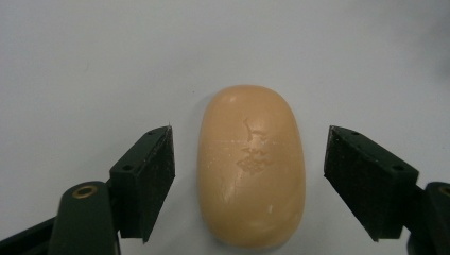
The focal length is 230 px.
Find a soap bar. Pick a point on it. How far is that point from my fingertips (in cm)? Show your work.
Where the fingertips would meet: pixel (244, 142), depth ~ 11.4 cm
Soap bar: pixel (252, 165), depth ~ 11.4 cm
Ahead = object depth - fingertip depth = 11.4 - 11.4 = 0.0 cm
Right of the fingertips ~ 0.4 cm
Down from the fingertips ~ 1.1 cm
Straight-line distance = sqrt(ahead**2 + right**2 + down**2) = sqrt(0.0**2 + 0.4**2 + 1.1**2) = 1.2 cm
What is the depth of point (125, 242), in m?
0.104
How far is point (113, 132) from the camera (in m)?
0.146
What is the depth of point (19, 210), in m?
0.123
